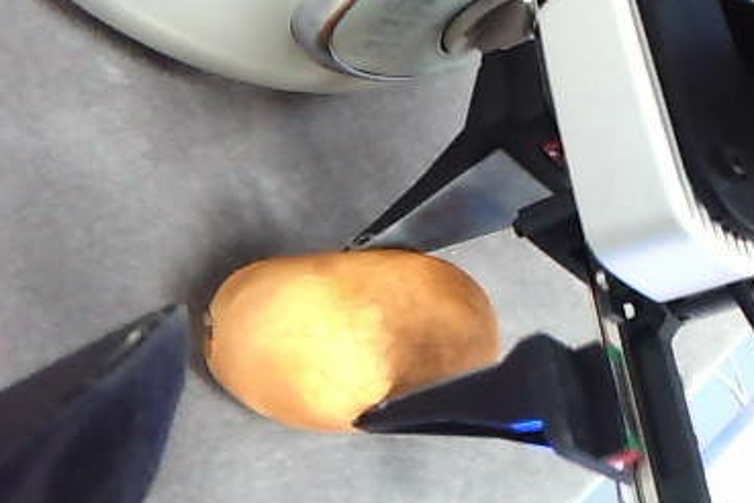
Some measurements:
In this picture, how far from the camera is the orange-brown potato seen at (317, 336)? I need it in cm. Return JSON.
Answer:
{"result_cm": 25.5}
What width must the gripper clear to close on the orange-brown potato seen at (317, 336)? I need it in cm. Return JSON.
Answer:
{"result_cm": 4.5}
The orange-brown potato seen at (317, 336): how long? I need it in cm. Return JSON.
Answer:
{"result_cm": 8.5}
